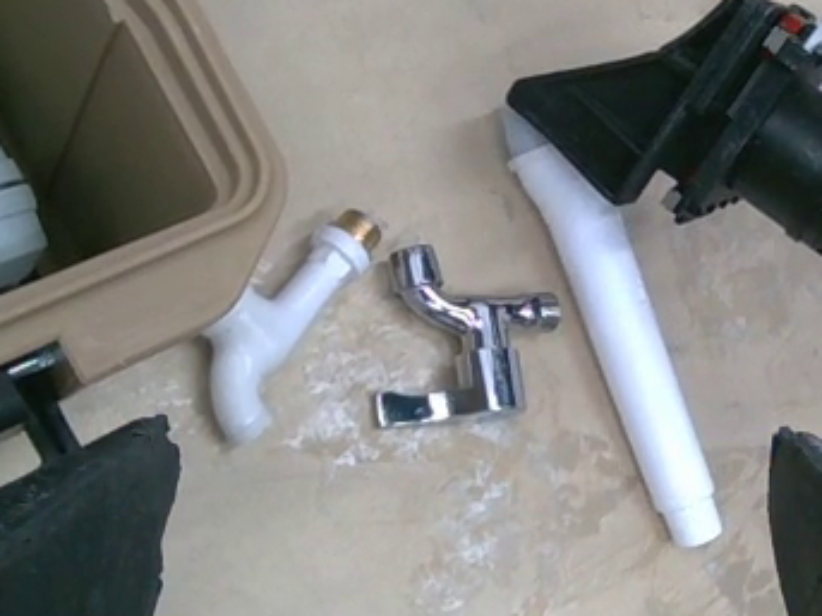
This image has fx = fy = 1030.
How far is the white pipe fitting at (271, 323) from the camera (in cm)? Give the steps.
Actual span ≈ 9.8 cm
Endpoints: (213, 414), (340, 217)
Span in pixels = sqrt((340 - 213)^2 + (414 - 217)^2) = 234 px
Distance = focal length * actual span / span in pixels = 1030 * 9.8 / 234 = 43.1 cm
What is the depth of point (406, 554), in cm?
44.6
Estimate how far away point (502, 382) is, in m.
0.462
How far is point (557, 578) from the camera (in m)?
0.480
